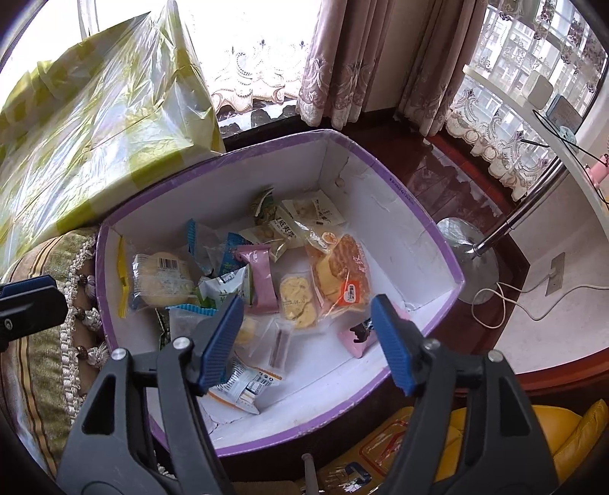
Input: What is the distance between the camera and point (381,69) in meters? Roughly is fine. Leave out the unit.
Output: 0.96
Input: Answer this for the image: point (271,113) closer to the camera than point (160,219)? Answer yes or no.
Output: No
Input: Next, the distance between point (278,165) and point (271,113). (Unit: meters) Roughly is fine. Leave out the unit.
Output: 1.01
